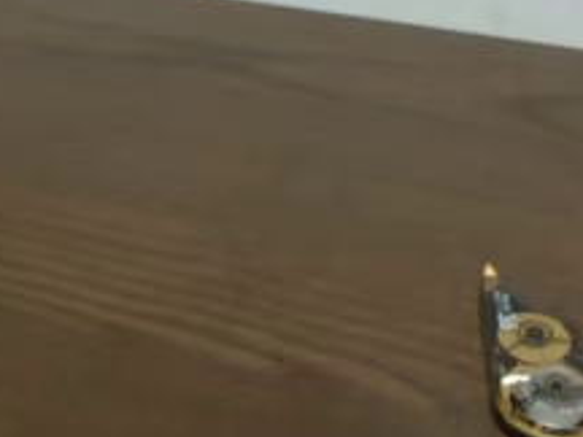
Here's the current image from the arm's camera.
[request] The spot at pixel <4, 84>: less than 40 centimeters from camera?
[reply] no
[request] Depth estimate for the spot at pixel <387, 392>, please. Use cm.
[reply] 33.6
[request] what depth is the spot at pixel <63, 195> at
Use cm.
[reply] 44.5
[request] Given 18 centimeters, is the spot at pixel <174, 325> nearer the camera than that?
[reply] no
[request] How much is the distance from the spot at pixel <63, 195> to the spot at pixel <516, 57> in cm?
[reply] 31.0
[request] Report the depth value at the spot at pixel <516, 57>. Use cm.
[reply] 57.6
